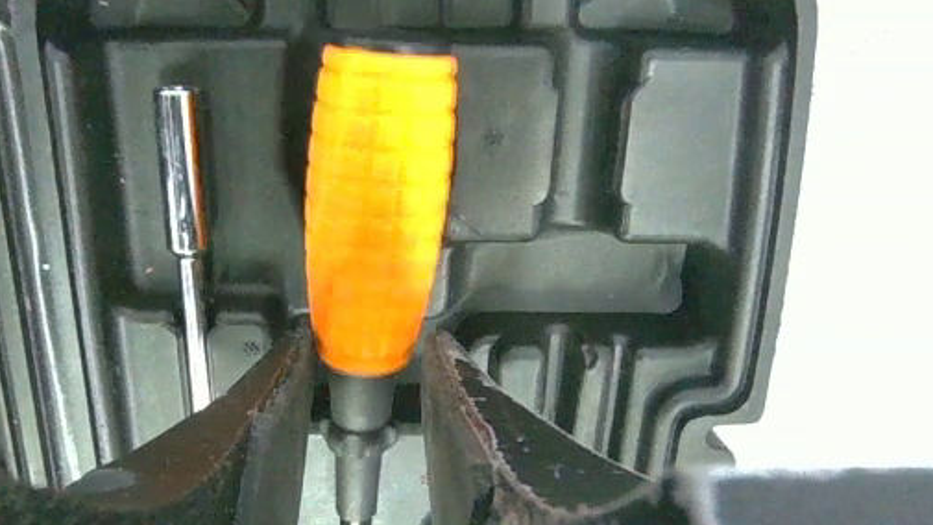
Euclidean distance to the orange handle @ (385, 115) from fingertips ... 4.9 cm
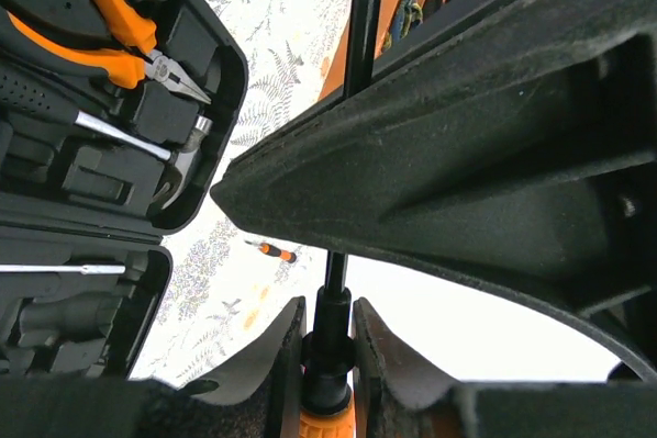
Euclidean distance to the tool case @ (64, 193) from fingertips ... 17.3 cm
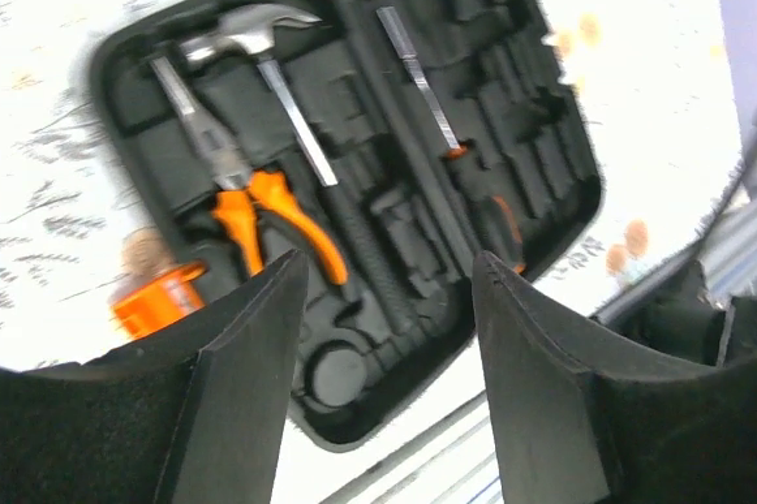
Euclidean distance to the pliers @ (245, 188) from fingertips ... 14.1 cm
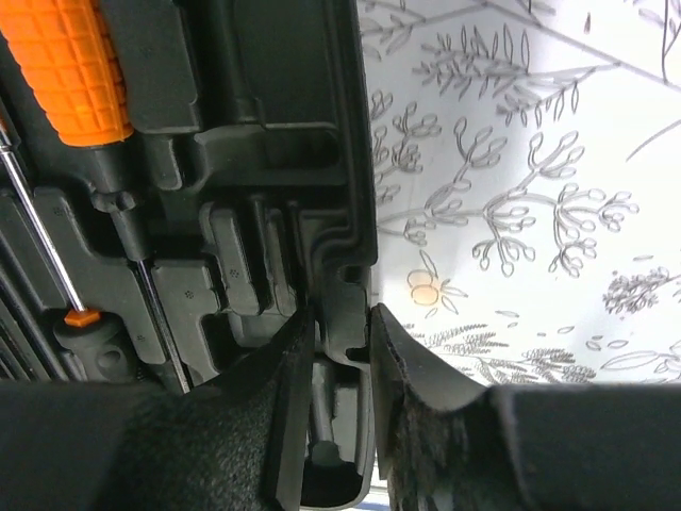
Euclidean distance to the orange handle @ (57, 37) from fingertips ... 11.2 cm
